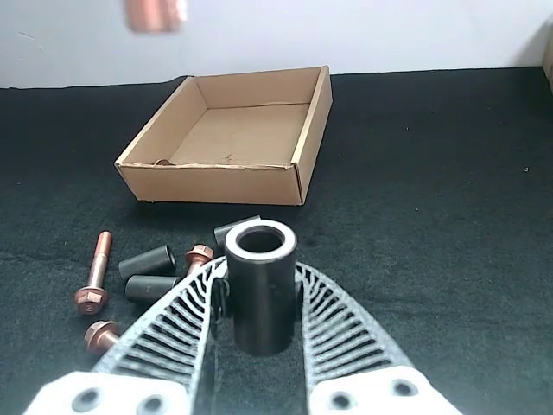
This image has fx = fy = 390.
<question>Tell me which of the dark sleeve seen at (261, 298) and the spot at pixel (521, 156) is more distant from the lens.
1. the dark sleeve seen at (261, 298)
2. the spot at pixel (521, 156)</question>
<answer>2</answer>
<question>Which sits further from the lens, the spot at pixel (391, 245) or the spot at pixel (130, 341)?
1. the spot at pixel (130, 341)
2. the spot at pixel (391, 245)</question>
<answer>2</answer>
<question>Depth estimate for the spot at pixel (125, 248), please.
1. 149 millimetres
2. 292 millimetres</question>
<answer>2</answer>
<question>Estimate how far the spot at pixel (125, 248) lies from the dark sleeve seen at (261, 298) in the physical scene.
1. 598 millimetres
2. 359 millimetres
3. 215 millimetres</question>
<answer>3</answer>
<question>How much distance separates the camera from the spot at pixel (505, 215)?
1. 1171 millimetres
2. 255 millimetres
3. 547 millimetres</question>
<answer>2</answer>
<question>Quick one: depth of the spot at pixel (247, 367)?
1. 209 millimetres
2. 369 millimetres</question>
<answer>1</answer>
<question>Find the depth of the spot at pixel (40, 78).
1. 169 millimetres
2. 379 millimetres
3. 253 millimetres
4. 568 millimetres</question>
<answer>4</answer>
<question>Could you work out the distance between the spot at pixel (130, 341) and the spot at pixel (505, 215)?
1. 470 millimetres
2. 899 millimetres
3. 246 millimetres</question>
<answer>3</answer>
